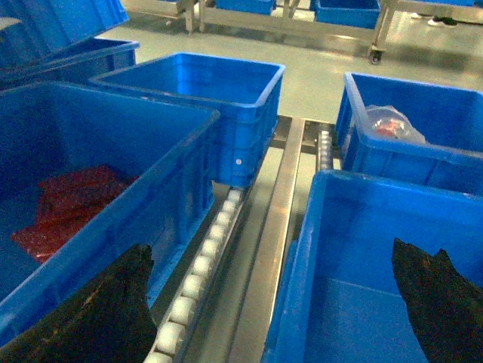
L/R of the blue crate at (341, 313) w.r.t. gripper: Right.
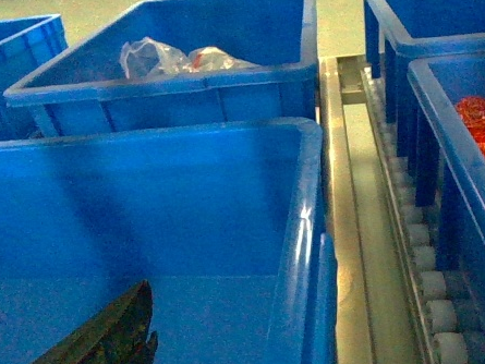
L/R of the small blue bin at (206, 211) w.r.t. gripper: Left.
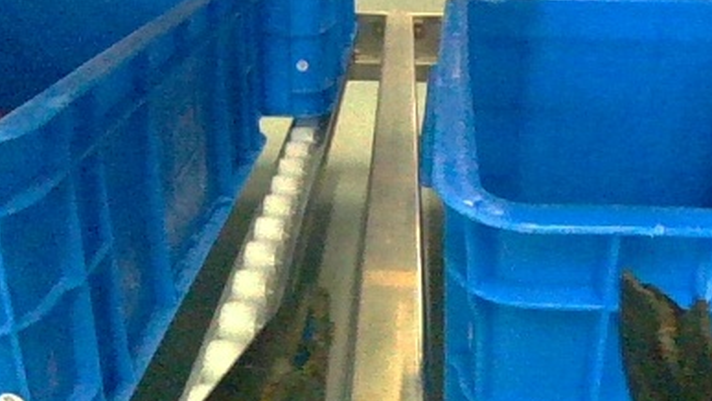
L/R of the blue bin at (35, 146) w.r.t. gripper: Left.
